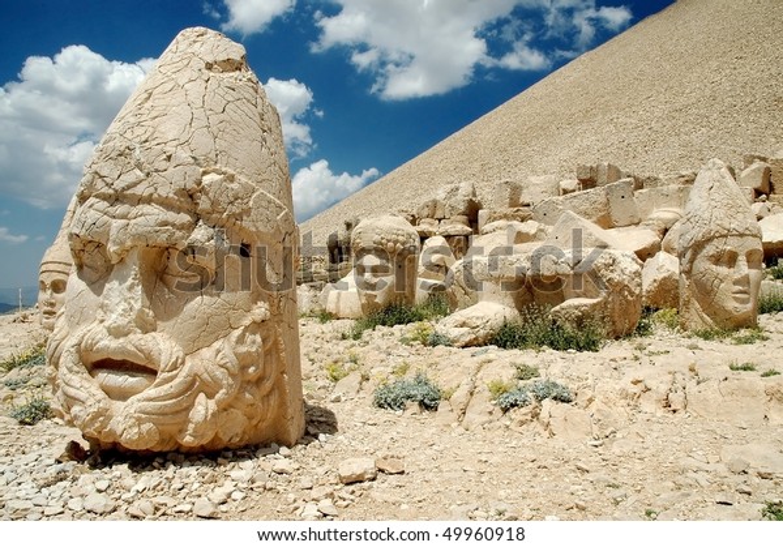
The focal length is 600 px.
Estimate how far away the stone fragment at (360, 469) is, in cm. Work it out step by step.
Edges: (337, 474), (377, 467)
True size ≈ 22.4 cm
Size in pixels = sqrt((377 - 337)^2 + (474 - 467)^2) = 41 px
Distance from the camera = focal length * true size / size in pixels = 600 * 22.4 / 41 = 327.8 cm
